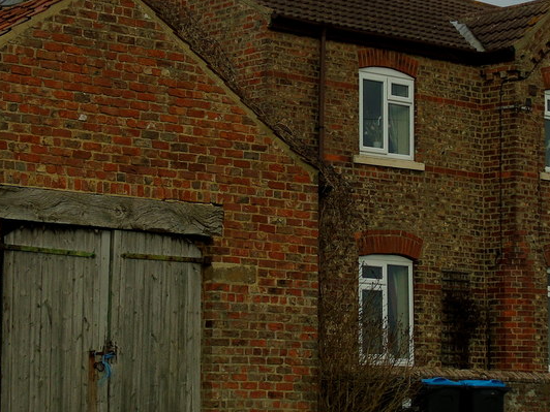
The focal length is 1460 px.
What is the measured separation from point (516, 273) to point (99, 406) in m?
12.6

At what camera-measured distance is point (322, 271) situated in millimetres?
16832

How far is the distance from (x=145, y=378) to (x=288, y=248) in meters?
2.20

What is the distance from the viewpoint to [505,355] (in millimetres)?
25503

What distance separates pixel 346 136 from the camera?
79.8ft

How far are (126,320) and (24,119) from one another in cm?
235

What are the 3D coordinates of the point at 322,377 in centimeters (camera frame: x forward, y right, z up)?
(1636, 52, -191)

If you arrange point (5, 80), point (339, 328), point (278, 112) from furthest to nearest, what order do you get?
1. point (278, 112)
2. point (339, 328)
3. point (5, 80)

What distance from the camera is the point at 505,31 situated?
87.4 ft

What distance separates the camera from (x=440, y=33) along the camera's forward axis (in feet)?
86.2

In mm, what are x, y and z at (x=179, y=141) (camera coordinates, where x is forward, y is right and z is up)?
(15266, -998, 669)

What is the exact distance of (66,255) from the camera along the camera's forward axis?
14.6m

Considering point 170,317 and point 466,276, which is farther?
point 466,276

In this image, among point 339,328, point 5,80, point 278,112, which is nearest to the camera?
point 5,80

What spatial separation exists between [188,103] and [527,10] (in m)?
13.2

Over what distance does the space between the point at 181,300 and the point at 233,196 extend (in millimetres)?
1255

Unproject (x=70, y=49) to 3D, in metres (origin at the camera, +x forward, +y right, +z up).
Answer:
(14.60, -2.04, 1.57)

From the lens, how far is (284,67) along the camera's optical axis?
77.8ft

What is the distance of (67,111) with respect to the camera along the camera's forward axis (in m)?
14.5

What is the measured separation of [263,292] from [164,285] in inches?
46.0

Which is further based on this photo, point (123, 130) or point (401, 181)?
point (401, 181)

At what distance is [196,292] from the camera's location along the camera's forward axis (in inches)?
607

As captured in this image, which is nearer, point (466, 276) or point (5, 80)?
point (5, 80)
